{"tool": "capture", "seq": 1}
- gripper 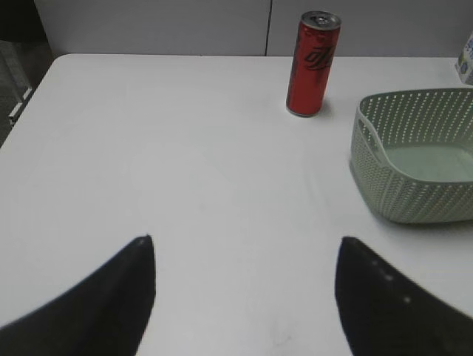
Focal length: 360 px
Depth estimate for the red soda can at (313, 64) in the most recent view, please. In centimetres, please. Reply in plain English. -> The distance between the lens and the red soda can at (313, 64) in the most recent view is 50.0 cm.
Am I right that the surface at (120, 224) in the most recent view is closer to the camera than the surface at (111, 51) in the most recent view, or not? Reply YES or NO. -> YES
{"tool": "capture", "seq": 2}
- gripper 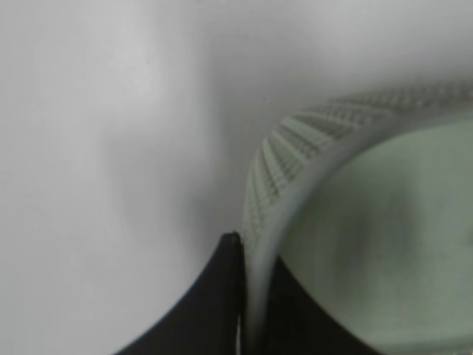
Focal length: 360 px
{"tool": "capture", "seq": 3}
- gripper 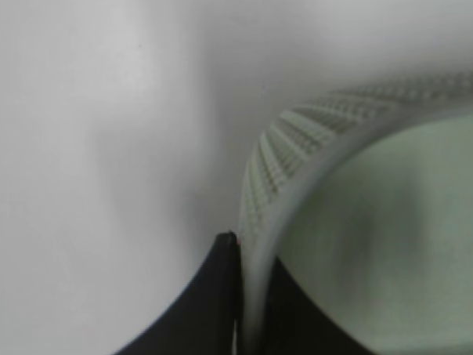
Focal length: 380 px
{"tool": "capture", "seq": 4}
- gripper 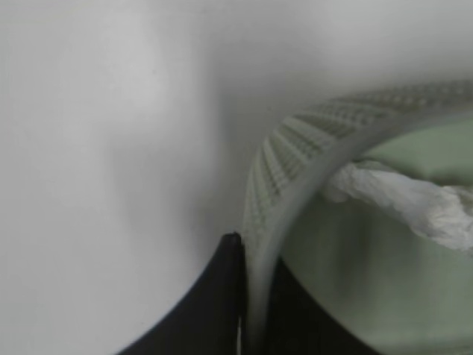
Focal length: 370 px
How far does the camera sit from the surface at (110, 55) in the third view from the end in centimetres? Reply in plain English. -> The z-distance from the camera to the surface at (110, 55) in the third view from the end is 17.7 cm.
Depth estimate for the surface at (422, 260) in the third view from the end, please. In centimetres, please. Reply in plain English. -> The surface at (422, 260) in the third view from the end is at a depth of 17.1 cm.
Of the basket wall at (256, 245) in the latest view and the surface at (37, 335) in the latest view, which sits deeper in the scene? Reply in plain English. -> Comparing how far the basket wall at (256, 245) in the latest view and the surface at (37, 335) in the latest view are from the camera, the farther is the surface at (37, 335) in the latest view.
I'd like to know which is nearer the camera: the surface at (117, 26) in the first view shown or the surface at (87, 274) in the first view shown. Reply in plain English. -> Of the surface at (87, 274) in the first view shown and the surface at (117, 26) in the first view shown, the one nearer the lens is the surface at (87, 274) in the first view shown.
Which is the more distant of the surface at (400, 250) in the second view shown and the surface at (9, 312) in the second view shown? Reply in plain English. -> Checking the surface at (400, 250) in the second view shown against the surface at (9, 312) in the second view shown, the farther from the camera turns out to be the surface at (9, 312) in the second view shown.
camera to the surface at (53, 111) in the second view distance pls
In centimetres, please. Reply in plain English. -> Looking through the camera, the surface at (53, 111) in the second view is about 18.2 cm away.
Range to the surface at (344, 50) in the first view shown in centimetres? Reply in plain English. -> The surface at (344, 50) in the first view shown appears at a camera distance of 70.6 cm.
